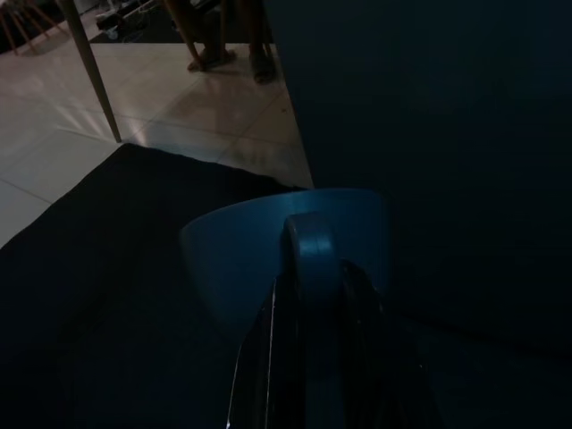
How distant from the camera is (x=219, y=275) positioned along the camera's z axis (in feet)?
0.38

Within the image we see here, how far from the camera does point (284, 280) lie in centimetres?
9.3

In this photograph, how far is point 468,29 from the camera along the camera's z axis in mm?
307

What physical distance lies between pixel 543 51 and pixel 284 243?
1.030ft

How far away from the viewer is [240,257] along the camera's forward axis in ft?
0.36

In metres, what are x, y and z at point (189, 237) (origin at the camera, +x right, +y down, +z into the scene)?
(-0.034, 0.010, 0.126)

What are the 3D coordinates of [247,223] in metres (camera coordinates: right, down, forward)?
(-0.012, 0.005, 0.110)

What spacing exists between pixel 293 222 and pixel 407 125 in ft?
1.15

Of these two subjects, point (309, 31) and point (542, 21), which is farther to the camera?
point (309, 31)

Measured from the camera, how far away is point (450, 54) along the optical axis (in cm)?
32.8

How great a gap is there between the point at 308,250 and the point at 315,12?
1.092ft

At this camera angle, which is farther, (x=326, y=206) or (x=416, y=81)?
(x=416, y=81)

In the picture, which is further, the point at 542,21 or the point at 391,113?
the point at 391,113

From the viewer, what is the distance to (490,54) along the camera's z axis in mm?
312

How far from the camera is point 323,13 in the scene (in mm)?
350

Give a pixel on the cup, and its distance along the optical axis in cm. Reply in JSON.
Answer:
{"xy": [260, 250], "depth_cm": 10.9}

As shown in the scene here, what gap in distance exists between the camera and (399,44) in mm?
342

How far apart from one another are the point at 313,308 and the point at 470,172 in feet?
1.26
